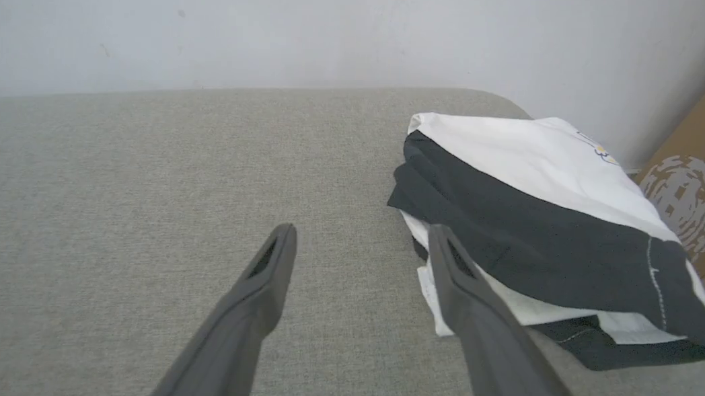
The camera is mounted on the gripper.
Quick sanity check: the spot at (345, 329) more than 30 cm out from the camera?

nope

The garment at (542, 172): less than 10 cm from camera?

nope

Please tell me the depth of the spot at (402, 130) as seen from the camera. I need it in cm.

33

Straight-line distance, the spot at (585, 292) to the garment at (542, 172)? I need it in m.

0.10

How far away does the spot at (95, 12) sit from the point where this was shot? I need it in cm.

44

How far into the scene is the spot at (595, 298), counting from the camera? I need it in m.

0.16

